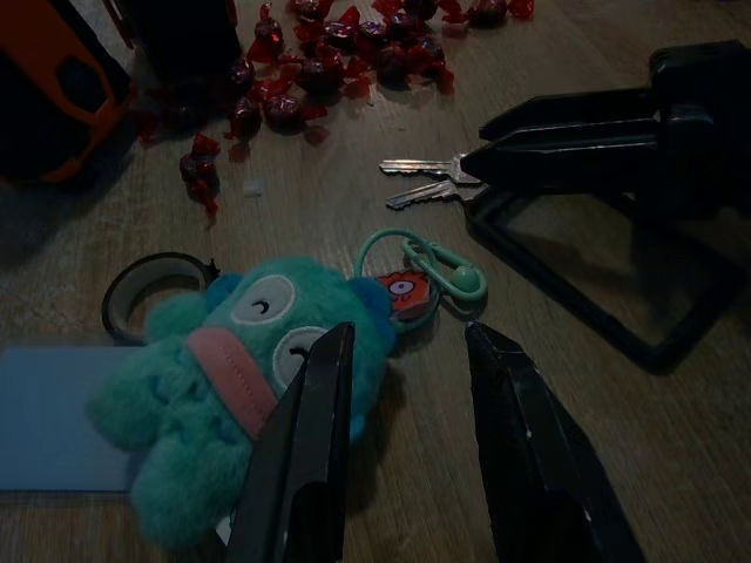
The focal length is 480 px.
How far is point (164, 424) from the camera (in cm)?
14.2
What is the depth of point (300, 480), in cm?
6.8
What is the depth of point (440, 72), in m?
0.281
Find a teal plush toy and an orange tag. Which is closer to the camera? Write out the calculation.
Teal plush toy: pixel (191, 399), depth ~ 14.4 cm
Orange tag: pixel (407, 286), depth ~ 19.8 cm
Compare the depths: 14.4 < 19.8
Closer: teal plush toy
